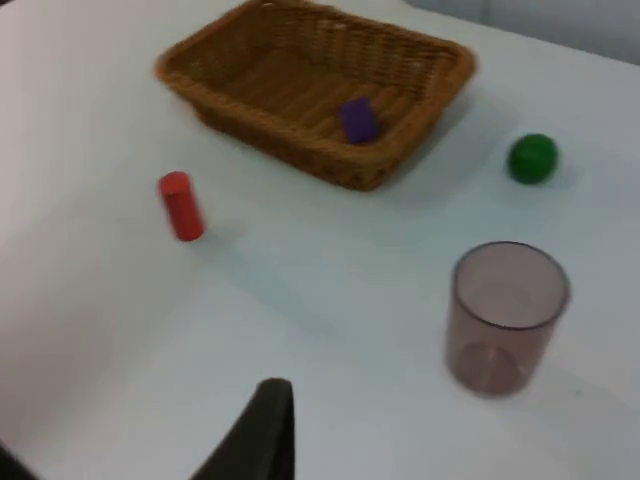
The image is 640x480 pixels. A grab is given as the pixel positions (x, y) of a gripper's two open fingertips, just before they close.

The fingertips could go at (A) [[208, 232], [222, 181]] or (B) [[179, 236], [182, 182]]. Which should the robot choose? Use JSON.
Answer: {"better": "B", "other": "slips"}

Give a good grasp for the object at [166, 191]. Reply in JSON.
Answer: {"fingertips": [[154, 216], [209, 200]]}

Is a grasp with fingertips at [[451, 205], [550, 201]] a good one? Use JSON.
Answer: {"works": false, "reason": "misses"}

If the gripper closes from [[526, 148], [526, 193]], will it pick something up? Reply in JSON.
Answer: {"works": true}

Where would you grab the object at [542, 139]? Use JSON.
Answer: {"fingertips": [[484, 173], [579, 170]]}

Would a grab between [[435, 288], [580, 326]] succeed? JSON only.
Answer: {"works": true}

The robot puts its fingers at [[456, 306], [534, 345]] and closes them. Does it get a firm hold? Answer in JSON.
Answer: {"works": false, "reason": "too_narrow"}

